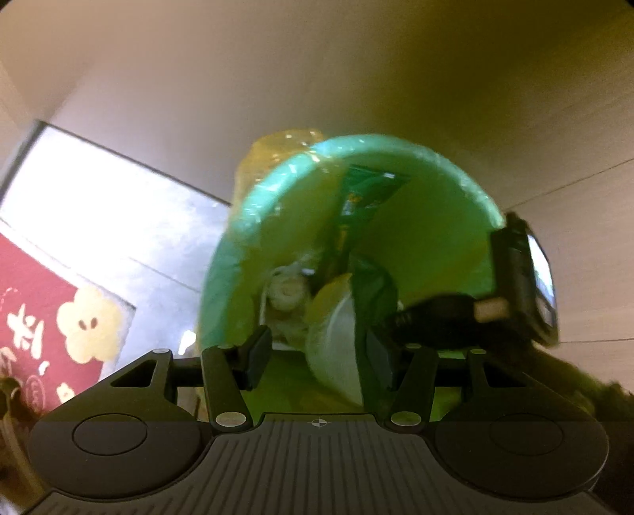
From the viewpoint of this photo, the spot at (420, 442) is 5.0 centimeters away.
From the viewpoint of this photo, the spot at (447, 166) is 24.4 centimeters away.
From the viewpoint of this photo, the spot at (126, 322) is 54.2 centimeters away.
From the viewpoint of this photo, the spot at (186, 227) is 59.8 centimeters away.
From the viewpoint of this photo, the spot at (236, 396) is 7.0 centimeters away.
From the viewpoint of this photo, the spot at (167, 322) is 55.7 centimeters away.
